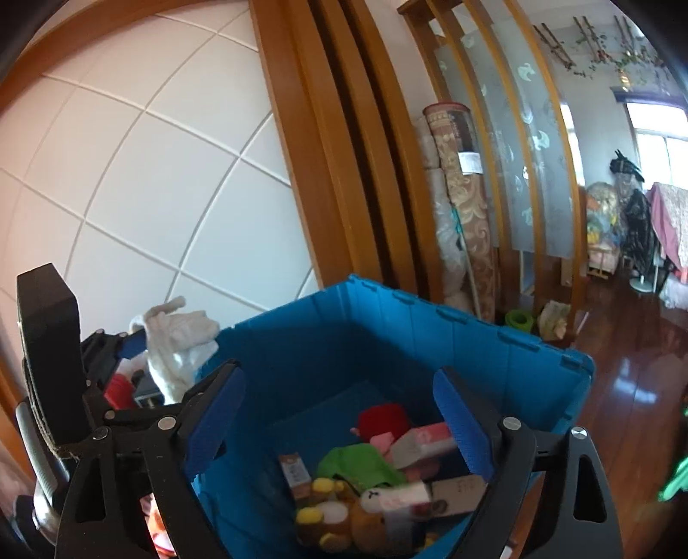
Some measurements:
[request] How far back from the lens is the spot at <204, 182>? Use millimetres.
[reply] 724 mm.
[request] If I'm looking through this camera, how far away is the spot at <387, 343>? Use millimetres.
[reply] The camera is 566 mm from the spot at <387, 343>.
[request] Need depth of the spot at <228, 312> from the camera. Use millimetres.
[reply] About 850 mm from the camera.
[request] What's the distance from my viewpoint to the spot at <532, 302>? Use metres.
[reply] 1.132 m, roughly.
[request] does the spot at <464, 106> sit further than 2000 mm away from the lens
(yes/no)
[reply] No
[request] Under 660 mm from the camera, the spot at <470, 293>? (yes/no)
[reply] No
